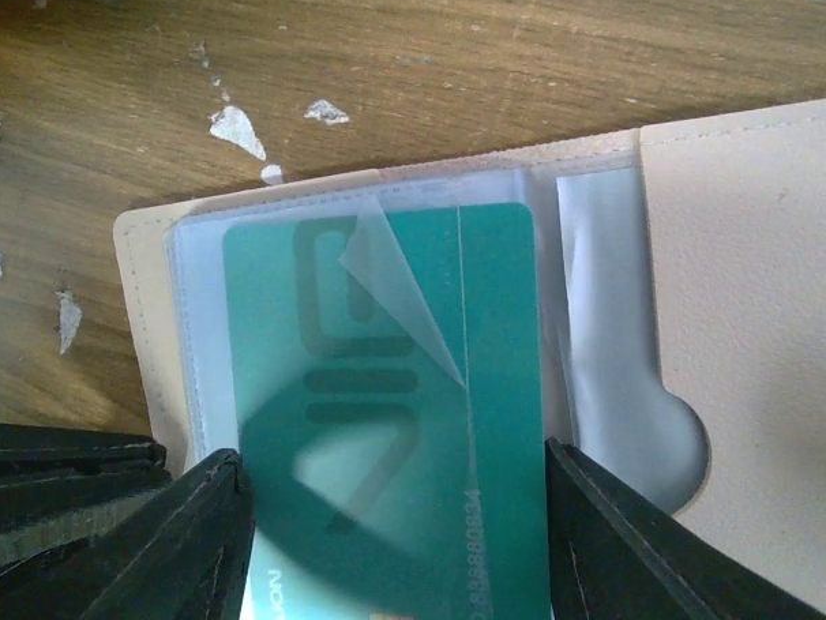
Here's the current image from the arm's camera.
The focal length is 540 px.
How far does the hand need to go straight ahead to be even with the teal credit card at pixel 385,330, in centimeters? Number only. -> 0.6
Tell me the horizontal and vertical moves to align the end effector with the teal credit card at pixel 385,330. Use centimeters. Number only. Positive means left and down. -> 0.2, -2.7
